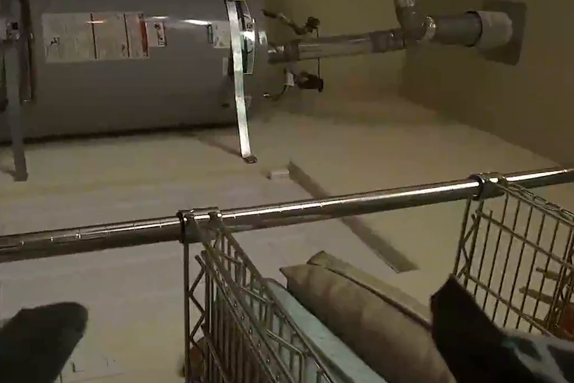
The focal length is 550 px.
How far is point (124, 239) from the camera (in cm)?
52.2
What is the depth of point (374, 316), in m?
0.488
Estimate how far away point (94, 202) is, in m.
1.761
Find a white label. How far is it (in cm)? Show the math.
Pixel: (76, 36)
Endpoints: (42, 38), (149, 36)
Span in pixels = √((149 - 42)² + (38 - 36)²) = 107 px
Actual span ≈ 38.9 cm
Distance from the camera = focal length × actual span / span in pixels = 550 × 38.9 / 107 = 200.0 cm
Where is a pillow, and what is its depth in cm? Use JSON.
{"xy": [378, 321], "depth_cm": 48.2}
